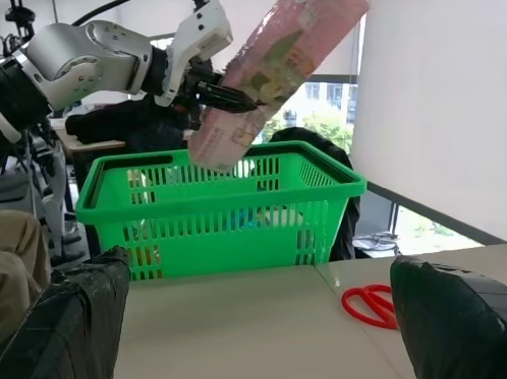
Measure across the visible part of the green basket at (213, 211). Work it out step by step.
Physical size ≈ 35.3 cm
Edge pixels: (82, 222), (348, 200)
Size in pixels = √((348 - 82)² + (222 - 200)²) = 267 px
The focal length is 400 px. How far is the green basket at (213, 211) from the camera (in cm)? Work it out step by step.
Depth = focal length · physical size / size in pixels = 400 · 35.3 / 267 = 52.9 cm
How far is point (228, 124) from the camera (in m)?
0.464
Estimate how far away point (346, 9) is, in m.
0.375
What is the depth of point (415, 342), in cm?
8.9
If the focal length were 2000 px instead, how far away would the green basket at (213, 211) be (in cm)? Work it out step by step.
Depth = focal length · physical size / size in pixels = 2000 · 35.3 / 267 = 264.4 cm
